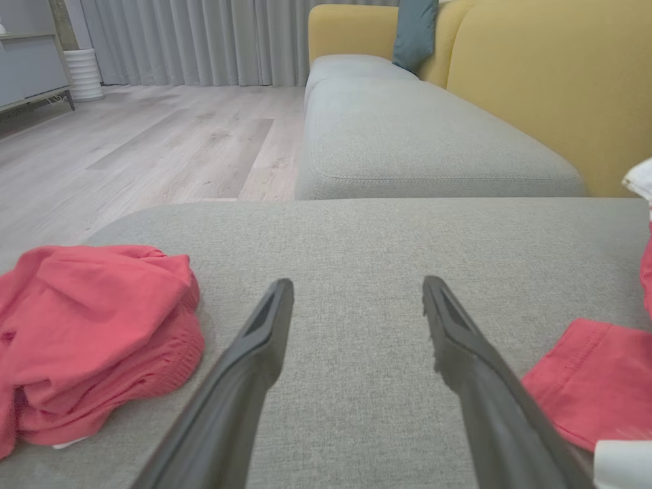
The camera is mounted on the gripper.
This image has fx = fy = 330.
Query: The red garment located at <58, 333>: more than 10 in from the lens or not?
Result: no
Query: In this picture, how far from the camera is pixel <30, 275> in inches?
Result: 8.7 in
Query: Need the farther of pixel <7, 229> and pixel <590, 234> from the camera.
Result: pixel <7, 229>
